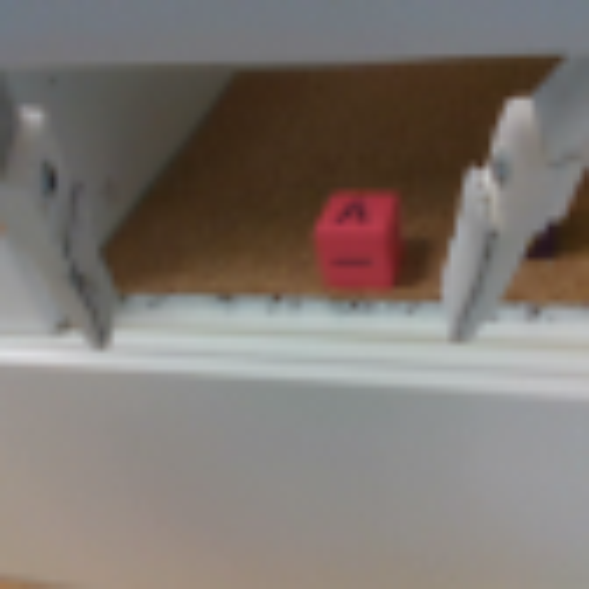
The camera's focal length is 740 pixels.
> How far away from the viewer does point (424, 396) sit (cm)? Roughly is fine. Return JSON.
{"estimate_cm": 32}
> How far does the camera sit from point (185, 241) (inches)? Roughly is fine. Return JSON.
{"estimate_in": 17}
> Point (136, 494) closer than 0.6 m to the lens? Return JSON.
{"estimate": true}
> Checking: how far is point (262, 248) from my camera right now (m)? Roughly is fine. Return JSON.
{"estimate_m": 0.40}
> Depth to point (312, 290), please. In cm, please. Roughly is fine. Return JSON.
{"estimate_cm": 36}
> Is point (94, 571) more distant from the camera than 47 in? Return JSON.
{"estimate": false}
